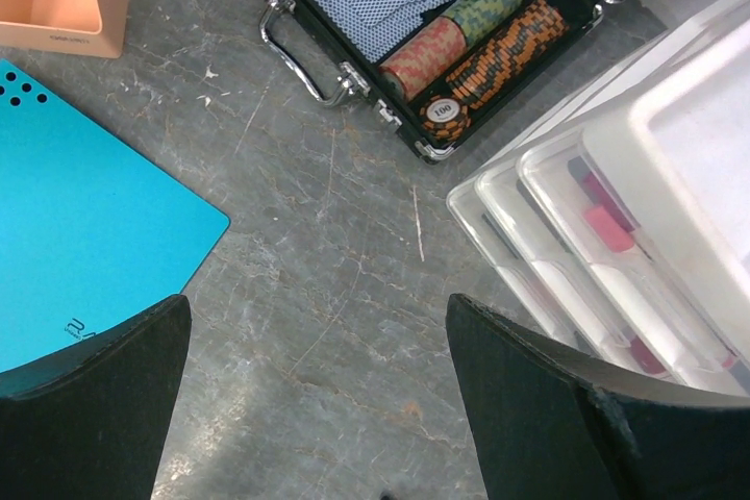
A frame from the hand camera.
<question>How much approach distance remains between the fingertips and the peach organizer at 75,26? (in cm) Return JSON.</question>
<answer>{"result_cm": 33}</answer>
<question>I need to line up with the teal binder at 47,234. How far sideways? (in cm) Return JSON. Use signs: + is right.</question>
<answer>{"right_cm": -23}</answer>
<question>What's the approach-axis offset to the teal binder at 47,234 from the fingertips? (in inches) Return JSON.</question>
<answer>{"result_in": 7}</answer>
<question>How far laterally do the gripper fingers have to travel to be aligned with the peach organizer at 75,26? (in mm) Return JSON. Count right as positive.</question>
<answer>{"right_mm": -220}</answer>
